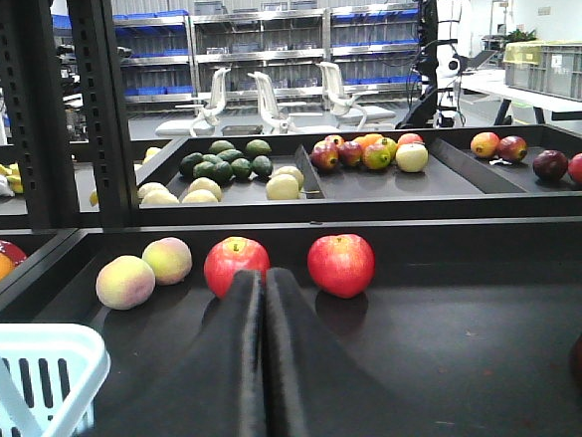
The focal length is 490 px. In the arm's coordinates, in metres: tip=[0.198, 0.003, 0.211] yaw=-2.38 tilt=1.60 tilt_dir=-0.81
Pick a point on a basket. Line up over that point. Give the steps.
Basket: pixel (43, 371)
Where the gripper would land: below the image
Gap right in the image ≈ -0.182 m
Gap up in the image ≈ 0.234 m
Image right, in the arm's axes = (cos(yaw), sin(yaw)) = (cos(-2.38), sin(-2.38)) = (-0.724, -0.690)
Image up, in the arm's axes = (-sin(yaw), cos(yaw)) = (0.690, -0.724)
Move = gap right × image right + gap up × image up = -0.182 × (-0.724, -0.690) + 0.234 × (0.690, -0.724) = (0.293, -0.044) m
Target = tip + move = (0.198, 0.003) + (0.293, -0.044) = (0.491, -0.041) m
Length of the move = √(0.293² + (-0.044)²) = 0.296 m
Lined up to begin with (within 0.02 m)? 0.296 ≥ 0.02, so no
